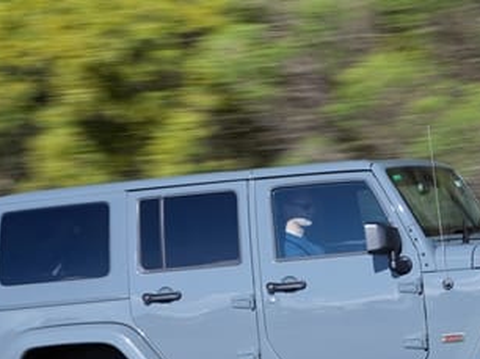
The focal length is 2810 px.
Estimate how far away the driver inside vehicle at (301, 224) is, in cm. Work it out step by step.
Opposite edges: (290, 194), (306, 256)
Actual span ≈ 36.7 cm
Apparent span = √((306 - 290)² + (256 - 194)²) = 64 px
Distance = focal length · actual span / apparent span = 2810 · 36.7 / 64 = 1611.4 cm
